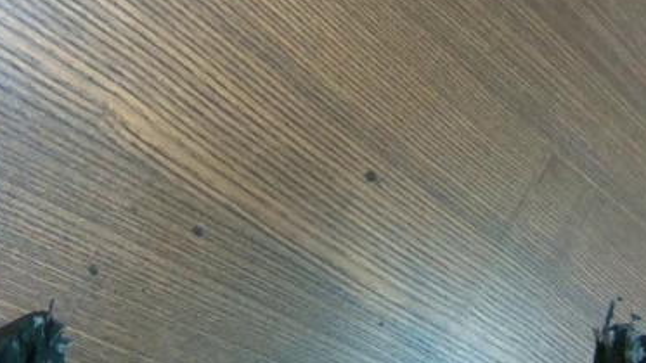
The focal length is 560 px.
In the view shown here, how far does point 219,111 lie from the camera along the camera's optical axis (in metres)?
0.189

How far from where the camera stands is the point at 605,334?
0.275 meters

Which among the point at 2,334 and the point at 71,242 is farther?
the point at 71,242

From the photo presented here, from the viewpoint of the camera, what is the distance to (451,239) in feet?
0.770

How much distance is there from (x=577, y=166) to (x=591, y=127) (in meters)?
0.020

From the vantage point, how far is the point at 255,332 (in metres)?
0.204

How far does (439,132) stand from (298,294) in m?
0.085

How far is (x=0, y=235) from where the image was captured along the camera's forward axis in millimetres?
167

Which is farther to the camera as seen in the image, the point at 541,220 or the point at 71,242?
the point at 541,220

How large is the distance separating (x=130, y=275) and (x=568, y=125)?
197 mm

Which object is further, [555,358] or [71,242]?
[555,358]

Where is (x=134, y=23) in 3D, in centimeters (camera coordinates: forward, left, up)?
(17.4, 5.9, 5.0)

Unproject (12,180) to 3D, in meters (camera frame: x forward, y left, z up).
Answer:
(0.167, 0.091, 0.000)

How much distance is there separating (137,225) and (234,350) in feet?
0.185

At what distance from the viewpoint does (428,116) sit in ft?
0.732

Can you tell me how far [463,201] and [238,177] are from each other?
0.097m

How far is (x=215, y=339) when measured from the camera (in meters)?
0.198

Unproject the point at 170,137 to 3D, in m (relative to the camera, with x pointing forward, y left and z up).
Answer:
(0.183, 0.049, 0.014)

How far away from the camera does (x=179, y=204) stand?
0.187m

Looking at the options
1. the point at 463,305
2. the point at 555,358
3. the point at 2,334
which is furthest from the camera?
the point at 555,358

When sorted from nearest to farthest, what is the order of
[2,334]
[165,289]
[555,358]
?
[2,334]
[165,289]
[555,358]

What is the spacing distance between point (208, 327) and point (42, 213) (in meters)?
0.066

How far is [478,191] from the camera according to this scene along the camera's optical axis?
0.238m
